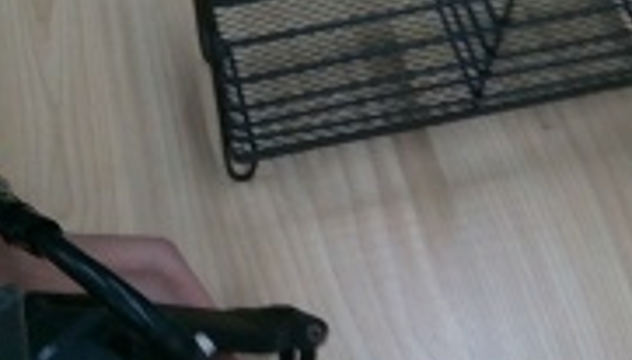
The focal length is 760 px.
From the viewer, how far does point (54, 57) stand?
357mm

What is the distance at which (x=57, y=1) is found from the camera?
1.228ft

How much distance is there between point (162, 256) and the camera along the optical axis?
0.817ft

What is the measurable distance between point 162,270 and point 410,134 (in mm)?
136

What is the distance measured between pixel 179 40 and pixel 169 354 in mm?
199

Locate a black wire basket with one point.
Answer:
(483,26)

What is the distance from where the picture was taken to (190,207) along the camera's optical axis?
0.32 meters

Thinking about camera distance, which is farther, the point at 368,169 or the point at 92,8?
the point at 92,8

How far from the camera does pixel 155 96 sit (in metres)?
0.35

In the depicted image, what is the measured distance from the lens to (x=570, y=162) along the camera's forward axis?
1.074ft

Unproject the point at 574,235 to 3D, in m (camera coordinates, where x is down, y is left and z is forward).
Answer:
(0.023, -0.105, 0.310)

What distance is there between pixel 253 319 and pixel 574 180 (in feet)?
0.55

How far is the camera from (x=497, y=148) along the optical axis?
332mm

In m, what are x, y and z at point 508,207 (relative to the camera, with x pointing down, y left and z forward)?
(0.012, -0.080, 0.316)

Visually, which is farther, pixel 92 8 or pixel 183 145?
pixel 92 8

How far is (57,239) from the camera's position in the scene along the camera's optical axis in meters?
0.20

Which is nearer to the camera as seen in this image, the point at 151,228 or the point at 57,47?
the point at 151,228

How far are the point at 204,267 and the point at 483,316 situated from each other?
0.369ft
